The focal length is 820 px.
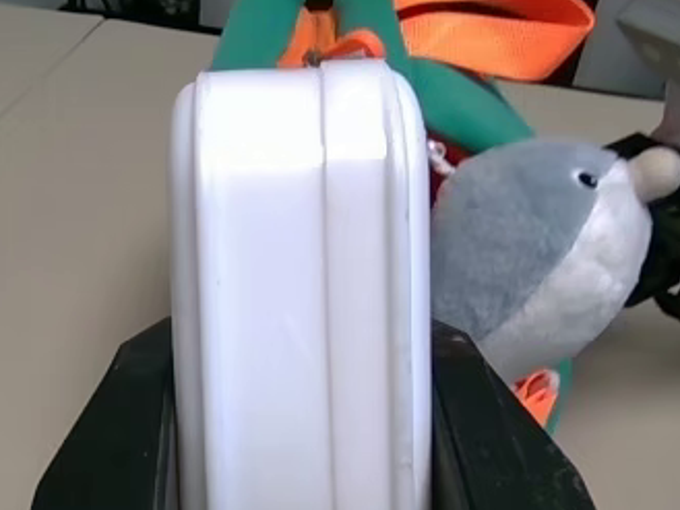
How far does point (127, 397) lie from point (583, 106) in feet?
2.532

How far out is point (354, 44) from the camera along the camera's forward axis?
281 millimetres

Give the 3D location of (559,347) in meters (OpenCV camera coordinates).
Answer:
(0.065, 0.028, 0.251)

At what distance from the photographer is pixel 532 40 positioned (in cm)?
30.5

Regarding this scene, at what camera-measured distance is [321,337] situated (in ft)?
0.304

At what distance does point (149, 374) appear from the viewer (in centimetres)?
10.0

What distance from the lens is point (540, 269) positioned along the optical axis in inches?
9.44

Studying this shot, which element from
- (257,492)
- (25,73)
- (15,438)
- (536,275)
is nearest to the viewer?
(257,492)

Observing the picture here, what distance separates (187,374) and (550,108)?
2.472 ft

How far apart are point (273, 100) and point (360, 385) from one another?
0.035 metres

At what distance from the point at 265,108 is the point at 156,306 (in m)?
0.438

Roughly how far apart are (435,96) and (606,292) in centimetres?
8.9

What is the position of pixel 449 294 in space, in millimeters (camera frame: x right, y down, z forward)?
(33, 12, 252)

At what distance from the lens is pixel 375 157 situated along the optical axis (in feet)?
0.313

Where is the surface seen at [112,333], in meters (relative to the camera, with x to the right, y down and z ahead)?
(-0.141, 0.049, 0.493)

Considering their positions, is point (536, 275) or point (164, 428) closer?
point (164, 428)

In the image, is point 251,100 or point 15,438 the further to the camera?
point 15,438

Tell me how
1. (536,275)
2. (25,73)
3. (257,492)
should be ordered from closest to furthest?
(257,492)
(536,275)
(25,73)

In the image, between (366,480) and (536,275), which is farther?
(536,275)

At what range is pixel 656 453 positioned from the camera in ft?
1.565

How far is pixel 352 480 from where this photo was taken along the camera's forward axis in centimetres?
9.2

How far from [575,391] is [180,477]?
0.445 m

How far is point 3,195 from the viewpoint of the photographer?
59.2 cm
